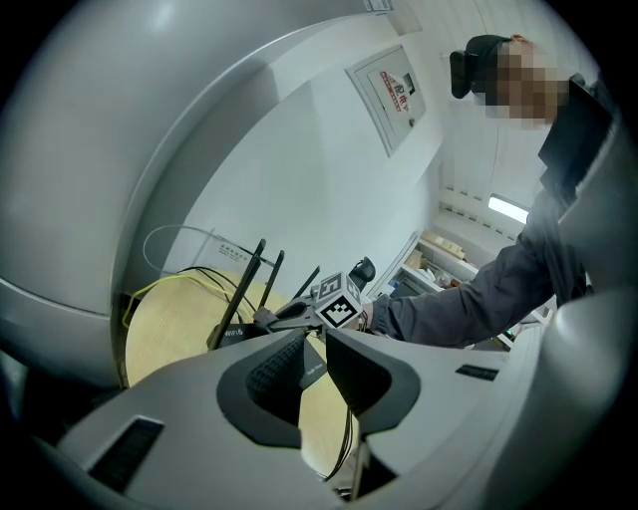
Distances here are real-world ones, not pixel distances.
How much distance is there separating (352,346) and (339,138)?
2.252 feet

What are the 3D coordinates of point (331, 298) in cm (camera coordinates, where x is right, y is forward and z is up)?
(2.2, 25.0, -7.6)

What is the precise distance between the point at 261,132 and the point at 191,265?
50.7cm

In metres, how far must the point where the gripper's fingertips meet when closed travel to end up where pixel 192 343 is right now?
0.272

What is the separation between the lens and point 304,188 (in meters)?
0.555

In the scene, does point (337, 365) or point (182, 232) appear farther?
point (182, 232)

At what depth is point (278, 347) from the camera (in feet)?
0.249

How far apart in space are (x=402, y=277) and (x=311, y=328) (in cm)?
256.1

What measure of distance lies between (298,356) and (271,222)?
0.523 metres

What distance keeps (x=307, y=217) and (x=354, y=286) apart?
0.414m

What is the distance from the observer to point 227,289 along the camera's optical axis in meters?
0.407

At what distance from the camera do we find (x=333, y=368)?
96mm

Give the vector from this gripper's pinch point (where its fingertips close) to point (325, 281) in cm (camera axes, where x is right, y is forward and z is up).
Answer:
(0.6, 20.4, -0.4)

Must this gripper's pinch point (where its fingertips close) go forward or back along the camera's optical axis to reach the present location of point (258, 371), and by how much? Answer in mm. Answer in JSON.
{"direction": "back", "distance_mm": 53}

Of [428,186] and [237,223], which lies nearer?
[237,223]

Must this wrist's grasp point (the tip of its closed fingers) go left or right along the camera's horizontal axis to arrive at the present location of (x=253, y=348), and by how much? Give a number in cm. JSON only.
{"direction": "left", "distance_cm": 4.4}

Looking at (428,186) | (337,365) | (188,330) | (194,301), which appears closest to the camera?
(337,365)

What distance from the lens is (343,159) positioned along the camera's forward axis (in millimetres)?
579

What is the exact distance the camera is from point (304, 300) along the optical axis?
339 millimetres

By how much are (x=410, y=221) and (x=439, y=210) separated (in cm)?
138.8

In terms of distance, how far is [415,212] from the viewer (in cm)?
177.8

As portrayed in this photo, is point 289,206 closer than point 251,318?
No

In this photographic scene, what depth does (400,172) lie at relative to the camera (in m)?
0.826

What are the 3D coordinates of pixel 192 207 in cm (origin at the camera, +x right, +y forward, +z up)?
(-39.0, 37.4, 14.5)

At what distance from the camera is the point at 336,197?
65.9cm

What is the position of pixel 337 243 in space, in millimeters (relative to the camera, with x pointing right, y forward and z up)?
(102, 816, 59)

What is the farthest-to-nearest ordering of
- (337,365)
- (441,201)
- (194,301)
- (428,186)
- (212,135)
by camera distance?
(441,201) > (428,186) > (212,135) > (194,301) > (337,365)
